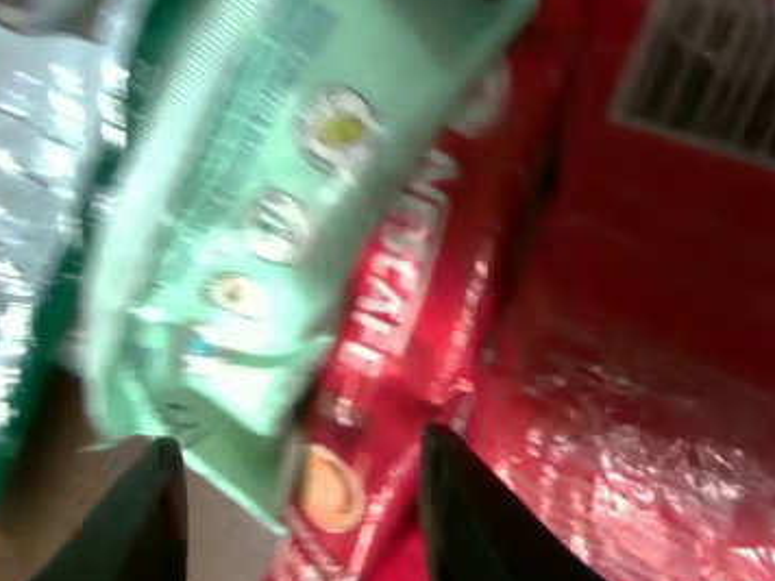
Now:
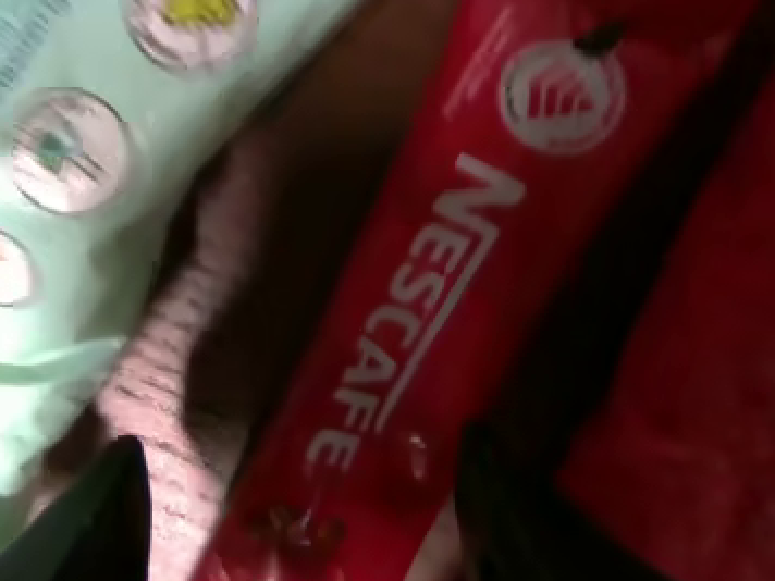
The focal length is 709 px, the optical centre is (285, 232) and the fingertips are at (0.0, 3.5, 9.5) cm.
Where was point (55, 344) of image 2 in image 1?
[285, 343]
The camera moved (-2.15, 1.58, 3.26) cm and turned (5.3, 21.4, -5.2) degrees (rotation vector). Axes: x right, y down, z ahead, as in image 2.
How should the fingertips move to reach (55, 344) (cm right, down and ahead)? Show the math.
Match in image 1: (285, 343)
Lens distortion: small
Without the rotation = (285, 343) rotated by (-5.3, -21.4, 5.2) degrees = (-10, 410)
Parallax in y = 410 - 344 = 66 px
Pixels from centre = 410 - 232 = 178 px
Depth = (focal length * move down - pixels from centre * move ahead) / parallax = (709 * 1.58 - 178 * 3.26) / 66 = (1120.22 - 580.28) / 66 = 539.94 / 66 = 8.2 cm
Right of the camera = (x - centre x) * depth / focal length = (55 - 285) * 8.2 / 709 = -2.7 cm
Down from the camera = (y - centre y) * depth / focal length = (344 - 232) * 8.2 / 709 = 1.3 cm
From the fingertips = (right, down, depth) - fingertips = (-2.7, 1.3, 8.2) - (0.0, 3.5, 9.5) = (-2.7, -2.2, -1.3) cm
Between the fingers? no
